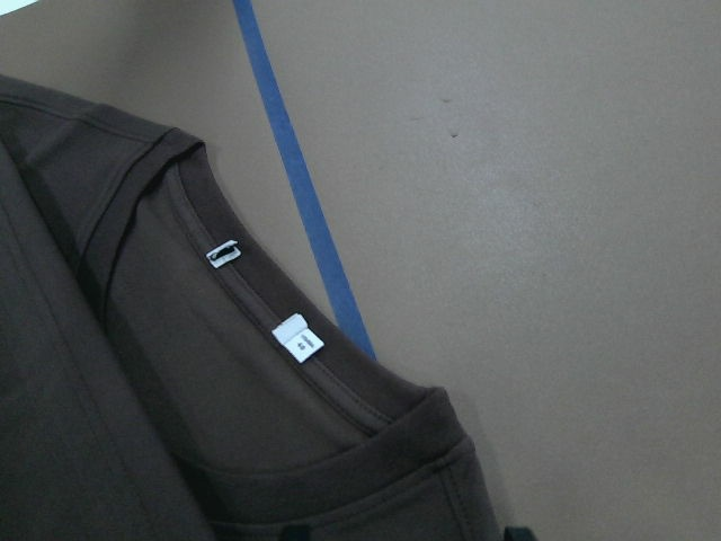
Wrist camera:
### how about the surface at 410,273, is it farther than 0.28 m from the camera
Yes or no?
no

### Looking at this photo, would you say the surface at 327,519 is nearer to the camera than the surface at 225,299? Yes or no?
yes

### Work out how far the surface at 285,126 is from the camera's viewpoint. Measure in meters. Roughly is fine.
0.26 m

